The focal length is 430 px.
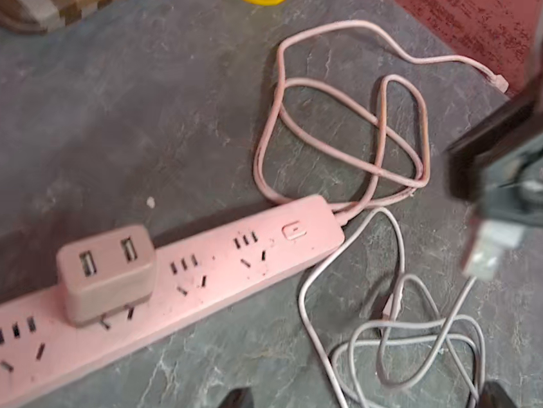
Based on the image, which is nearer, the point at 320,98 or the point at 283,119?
the point at 283,119

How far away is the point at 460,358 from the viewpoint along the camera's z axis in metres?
0.342

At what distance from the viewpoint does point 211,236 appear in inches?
12.00

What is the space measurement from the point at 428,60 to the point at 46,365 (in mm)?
484

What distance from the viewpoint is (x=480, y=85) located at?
551mm

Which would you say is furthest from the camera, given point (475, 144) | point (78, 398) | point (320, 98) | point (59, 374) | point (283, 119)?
point (320, 98)

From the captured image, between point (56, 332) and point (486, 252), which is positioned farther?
point (56, 332)

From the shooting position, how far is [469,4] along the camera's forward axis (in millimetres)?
593

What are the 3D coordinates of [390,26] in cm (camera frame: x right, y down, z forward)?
(16.1, -22.6, 55.1)

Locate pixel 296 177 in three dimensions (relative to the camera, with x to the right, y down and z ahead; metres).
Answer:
(0.025, -0.023, 0.386)

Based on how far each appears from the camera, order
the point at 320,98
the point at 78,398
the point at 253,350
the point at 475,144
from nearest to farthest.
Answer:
1. the point at 475,144
2. the point at 78,398
3. the point at 253,350
4. the point at 320,98

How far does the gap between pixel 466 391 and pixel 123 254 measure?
0.881ft

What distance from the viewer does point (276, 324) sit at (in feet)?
1.046

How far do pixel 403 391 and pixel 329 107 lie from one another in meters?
0.256

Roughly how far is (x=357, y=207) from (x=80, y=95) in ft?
0.761

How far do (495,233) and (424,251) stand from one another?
279 millimetres

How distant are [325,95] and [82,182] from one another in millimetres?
234

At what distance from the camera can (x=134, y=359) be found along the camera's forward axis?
0.941 feet

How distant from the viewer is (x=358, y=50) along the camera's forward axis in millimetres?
502

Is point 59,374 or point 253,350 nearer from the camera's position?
point 59,374

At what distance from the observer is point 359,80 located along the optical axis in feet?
1.556

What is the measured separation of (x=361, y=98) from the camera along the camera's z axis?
462mm

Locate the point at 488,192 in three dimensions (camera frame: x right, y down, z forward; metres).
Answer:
(0.060, -0.003, 0.111)
